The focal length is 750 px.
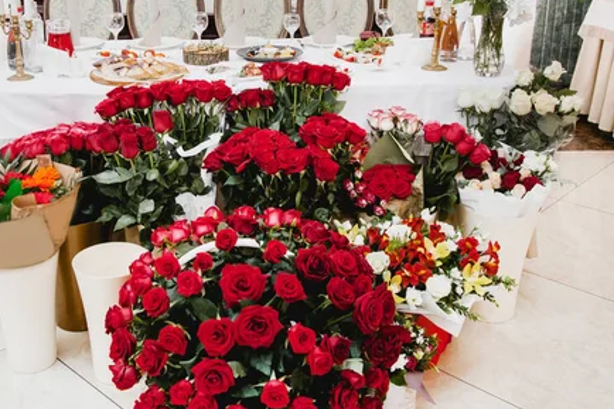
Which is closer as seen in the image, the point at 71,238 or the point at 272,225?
the point at 272,225

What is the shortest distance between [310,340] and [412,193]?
77 cm

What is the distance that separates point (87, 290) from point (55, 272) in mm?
163

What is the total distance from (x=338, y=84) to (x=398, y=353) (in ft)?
3.02

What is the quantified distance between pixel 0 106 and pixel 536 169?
1.66 metres

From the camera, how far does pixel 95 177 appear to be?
200cm

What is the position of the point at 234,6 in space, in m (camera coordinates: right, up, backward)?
(-0.35, 0.96, -3.62)

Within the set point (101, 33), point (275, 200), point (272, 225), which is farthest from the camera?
point (101, 33)

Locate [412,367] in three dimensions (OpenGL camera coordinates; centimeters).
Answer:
(24, -38, -177)

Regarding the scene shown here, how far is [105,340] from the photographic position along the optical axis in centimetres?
191

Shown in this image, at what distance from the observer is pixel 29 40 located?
2.50 m

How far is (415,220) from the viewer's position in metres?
1.92

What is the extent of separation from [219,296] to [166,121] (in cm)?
62

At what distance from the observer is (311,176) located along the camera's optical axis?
207cm

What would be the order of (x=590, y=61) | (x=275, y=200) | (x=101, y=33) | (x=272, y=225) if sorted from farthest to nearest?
(x=590, y=61) > (x=101, y=33) > (x=275, y=200) > (x=272, y=225)

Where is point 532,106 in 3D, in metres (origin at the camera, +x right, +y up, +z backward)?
(0.71, 0.31, -2.41)

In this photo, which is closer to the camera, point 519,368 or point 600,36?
point 519,368

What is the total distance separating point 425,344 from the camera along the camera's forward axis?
5.95 feet

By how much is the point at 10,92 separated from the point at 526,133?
1.64 metres

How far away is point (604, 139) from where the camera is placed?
425 cm

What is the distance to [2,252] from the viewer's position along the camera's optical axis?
1.78m

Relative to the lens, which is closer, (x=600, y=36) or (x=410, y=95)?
(x=410, y=95)

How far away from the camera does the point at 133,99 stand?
209 centimetres
